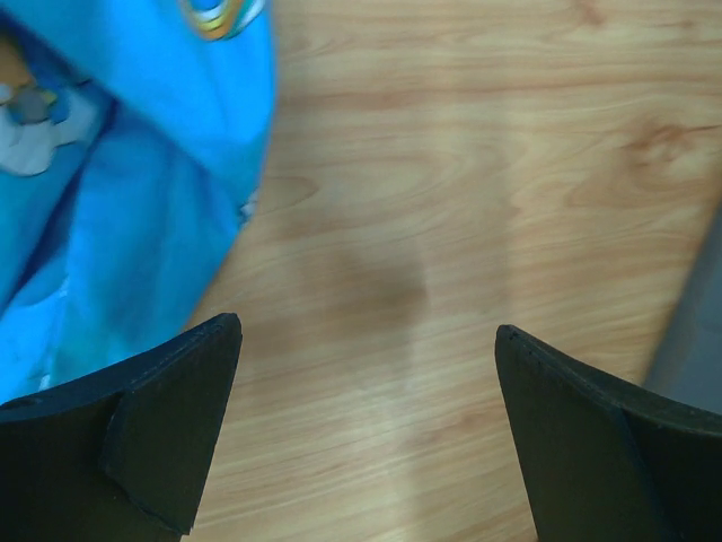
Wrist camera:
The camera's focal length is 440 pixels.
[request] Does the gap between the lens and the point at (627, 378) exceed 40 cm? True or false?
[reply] false
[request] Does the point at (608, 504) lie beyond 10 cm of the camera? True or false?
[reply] false
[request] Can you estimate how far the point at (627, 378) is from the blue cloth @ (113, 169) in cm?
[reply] 24.2 cm
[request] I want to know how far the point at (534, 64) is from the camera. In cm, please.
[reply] 18.7 cm
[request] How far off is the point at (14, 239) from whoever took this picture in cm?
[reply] 12.7 cm
